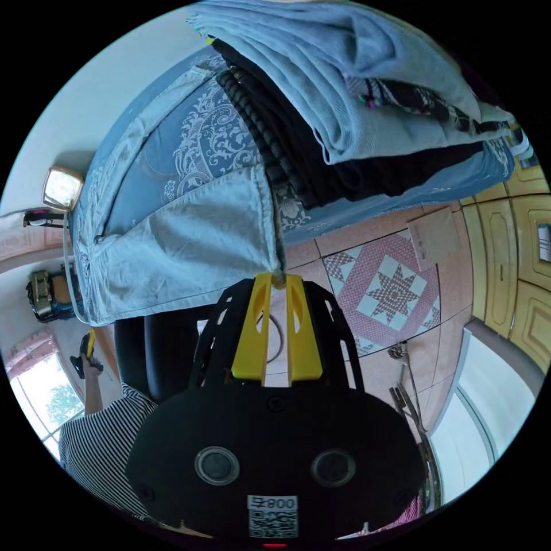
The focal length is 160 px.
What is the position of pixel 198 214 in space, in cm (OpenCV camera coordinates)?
(-13.4, -11.0, 24.2)

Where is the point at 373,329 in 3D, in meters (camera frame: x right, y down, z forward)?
(0.479, 0.250, 0.696)

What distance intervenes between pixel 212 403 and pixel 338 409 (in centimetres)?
4.3

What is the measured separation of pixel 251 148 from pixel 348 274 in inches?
23.66

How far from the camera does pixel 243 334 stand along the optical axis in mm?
73

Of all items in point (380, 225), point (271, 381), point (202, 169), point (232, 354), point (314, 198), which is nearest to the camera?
point (232, 354)

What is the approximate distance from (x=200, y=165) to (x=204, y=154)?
2.5 centimetres

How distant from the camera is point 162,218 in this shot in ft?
0.86

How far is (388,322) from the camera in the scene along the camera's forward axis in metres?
0.67

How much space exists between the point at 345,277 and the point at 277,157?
23.73 inches

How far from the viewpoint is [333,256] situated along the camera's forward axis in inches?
26.18

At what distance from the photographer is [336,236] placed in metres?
0.65

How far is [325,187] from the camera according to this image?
16.2 cm

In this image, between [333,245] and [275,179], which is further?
[333,245]

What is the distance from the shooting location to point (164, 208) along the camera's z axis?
0.879ft

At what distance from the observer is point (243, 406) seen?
0.140ft

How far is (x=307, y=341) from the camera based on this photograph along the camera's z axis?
71 millimetres

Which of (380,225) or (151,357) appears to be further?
(380,225)

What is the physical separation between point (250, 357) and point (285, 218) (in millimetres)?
228

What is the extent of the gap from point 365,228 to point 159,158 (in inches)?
29.46

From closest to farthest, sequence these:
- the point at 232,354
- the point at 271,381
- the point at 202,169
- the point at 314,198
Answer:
the point at 232,354 → the point at 314,198 → the point at 202,169 → the point at 271,381

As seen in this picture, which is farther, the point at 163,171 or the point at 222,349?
the point at 163,171

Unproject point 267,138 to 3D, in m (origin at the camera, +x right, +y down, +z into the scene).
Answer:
(-0.013, -0.178, 0.156)
